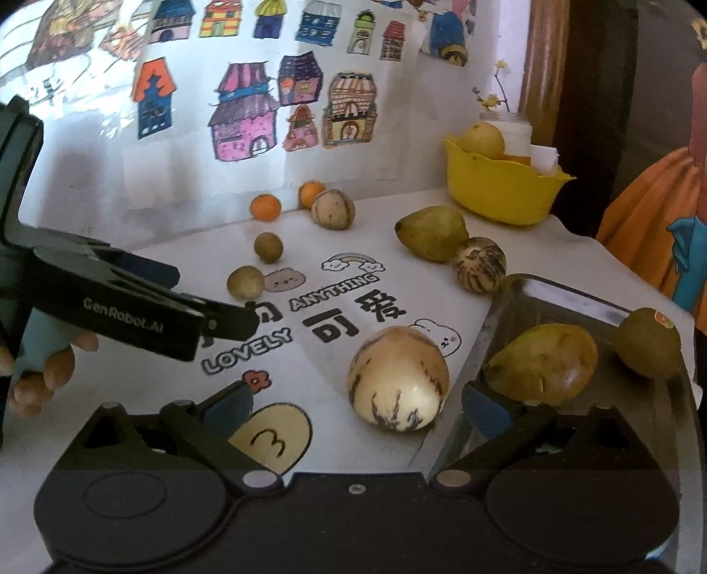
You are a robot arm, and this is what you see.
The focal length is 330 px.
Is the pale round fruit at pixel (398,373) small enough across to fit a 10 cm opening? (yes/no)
Yes
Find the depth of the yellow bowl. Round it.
39 cm
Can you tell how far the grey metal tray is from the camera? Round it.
28 cm
